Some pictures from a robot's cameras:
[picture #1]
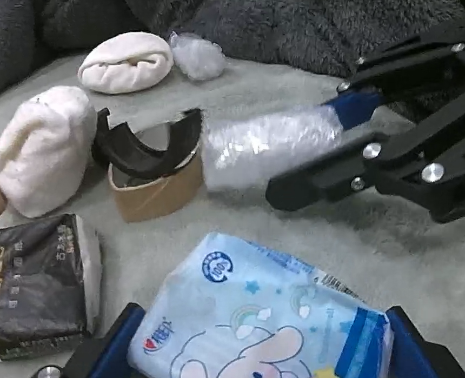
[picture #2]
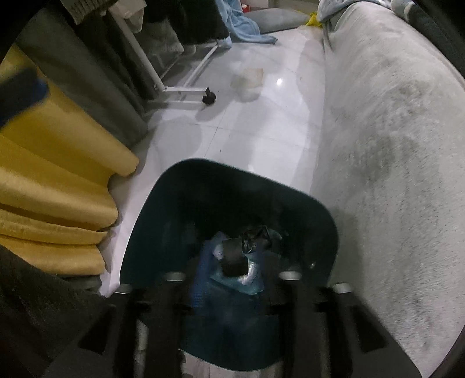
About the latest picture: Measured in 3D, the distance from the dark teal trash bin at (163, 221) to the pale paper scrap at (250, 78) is 25.3 inches.
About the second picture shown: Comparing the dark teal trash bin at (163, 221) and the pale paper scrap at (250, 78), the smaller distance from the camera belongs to the dark teal trash bin.
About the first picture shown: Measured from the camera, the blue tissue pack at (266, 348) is 3.6 inches away.
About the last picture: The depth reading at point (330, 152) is 10.6 inches.
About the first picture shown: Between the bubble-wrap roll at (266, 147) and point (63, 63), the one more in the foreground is the bubble-wrap roll at (266, 147).
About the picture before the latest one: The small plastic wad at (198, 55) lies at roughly 9.6 inches from the camera.
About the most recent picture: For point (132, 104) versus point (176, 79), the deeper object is point (176, 79).
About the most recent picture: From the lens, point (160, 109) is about 24.5 inches away.
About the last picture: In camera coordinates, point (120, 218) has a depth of 20.8 inches.
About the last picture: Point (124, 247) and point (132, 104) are 20.5 inches apart.
